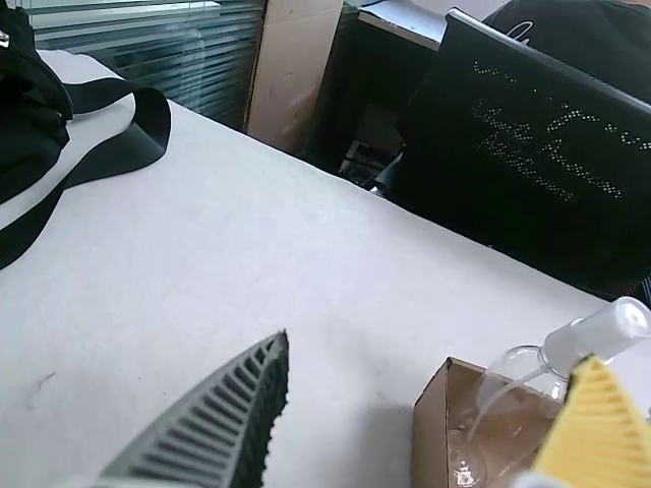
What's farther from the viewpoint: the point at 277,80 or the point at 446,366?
The point at 277,80, it's more distant.
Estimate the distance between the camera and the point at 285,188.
About 496 millimeters.
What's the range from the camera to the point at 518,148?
567 millimeters or so.
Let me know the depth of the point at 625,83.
About 697 millimeters.
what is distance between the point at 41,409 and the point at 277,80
I'd say 1212 millimeters.
